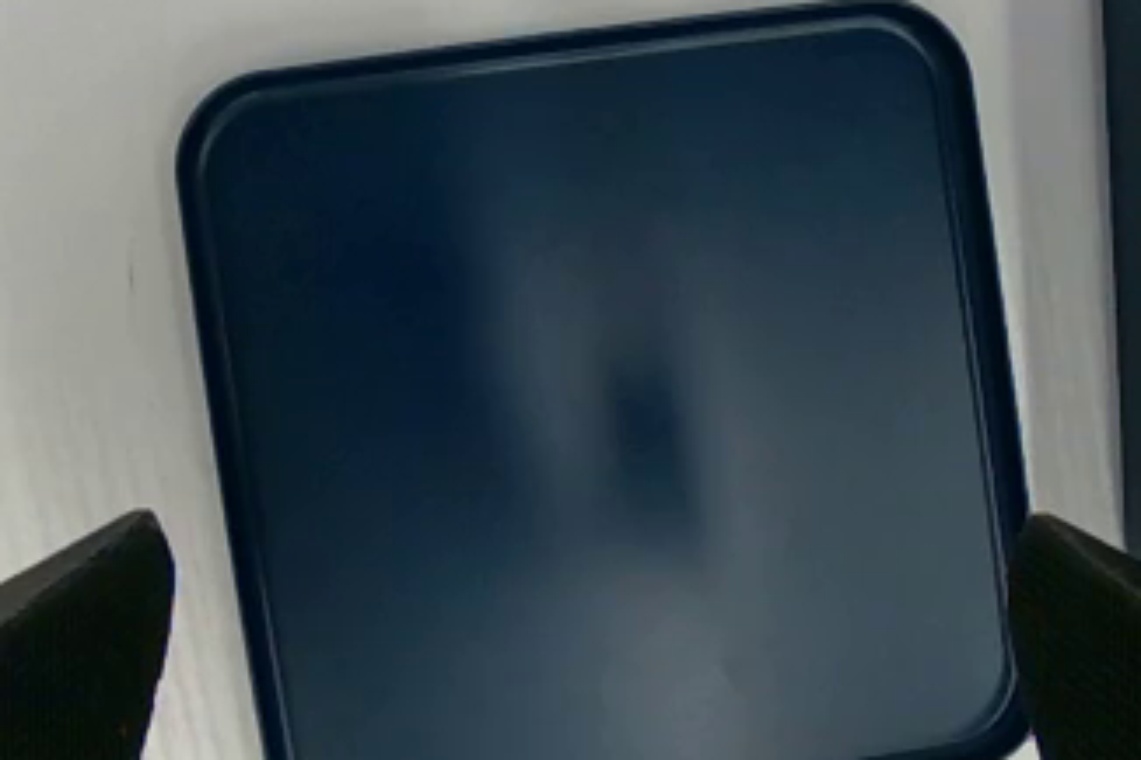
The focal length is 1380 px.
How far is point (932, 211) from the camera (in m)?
0.330
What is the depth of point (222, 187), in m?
0.314
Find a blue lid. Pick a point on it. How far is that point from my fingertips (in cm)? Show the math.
Where the fingertips would meet: pixel (588, 555), depth ~ 14.9 cm
Blue lid: pixel (600, 432), depth ~ 32.5 cm
Forward = object depth - fingertip depth = 32.5 - 14.9 = 17.6 cm
Right of the fingertips ~ -0.1 cm
Down from the fingertips ~ -0.7 cm
Straight-line distance = sqrt(forward**2 + right**2 + down**2) = sqrt(17.6**2 + (-0.1)**2 + (-0.7)**2) = 17.6 cm
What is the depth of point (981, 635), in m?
0.335
